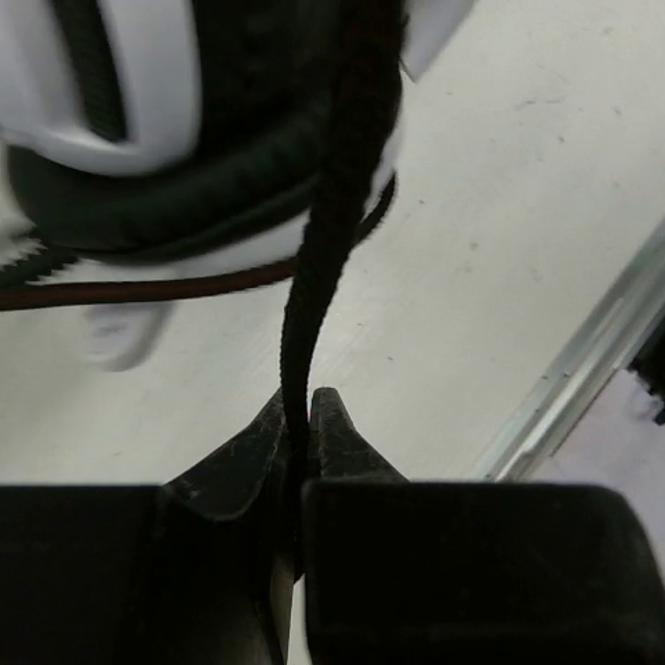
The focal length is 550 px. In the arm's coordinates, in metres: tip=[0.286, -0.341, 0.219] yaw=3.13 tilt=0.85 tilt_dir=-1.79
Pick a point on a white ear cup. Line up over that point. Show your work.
White ear cup: pixel (132, 83)
Going straight down, the gripper lands at: (248, 346)
Offset right in the image ≈ -0.040 m
Offset up in the image ≈ 0.062 m
Image right, in the arm's axes = (cos(yaw), sin(yaw)) = (cos(3.13), sin(3.13)) = (-1.000, 0.012)
Image up, in the arm's axes = (-sin(yaw), cos(yaw)) = (-0.012, -1.000)
Move = offset right × image right + offset up × image up = -0.040 × (-1.000, 0.012) + 0.062 × (-0.012, -1.000) = (0.039, -0.062) m
Target = tip + move = (0.286, -0.341) + (0.039, -0.062) = (0.325, -0.403) m
Length of the move = √(0.039² + (-0.062)²) = 0.073 m
Lined up before the move (within 0.02 m)? 0.073 ≥ 0.02, so no
